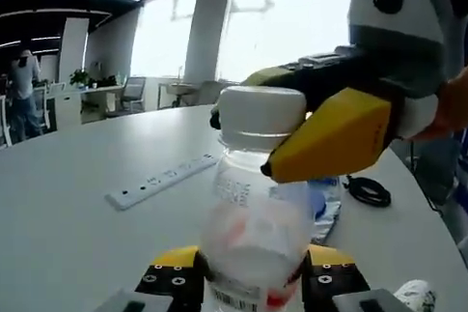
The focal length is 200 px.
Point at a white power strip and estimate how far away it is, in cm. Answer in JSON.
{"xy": [125, 198], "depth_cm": 26.9}
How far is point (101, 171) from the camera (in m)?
0.325
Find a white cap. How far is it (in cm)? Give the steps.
Location: (259, 116)
Edges: (220, 116), (303, 120)
Span in the image = √((303 - 220)² + (120 - 116)²) = 83 px
Physical span ≈ 3.0 cm
Depth = focal length × physical span / span in the image = 200 × 3.0 / 83 = 7.2 cm
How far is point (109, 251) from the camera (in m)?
0.173
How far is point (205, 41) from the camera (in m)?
2.694
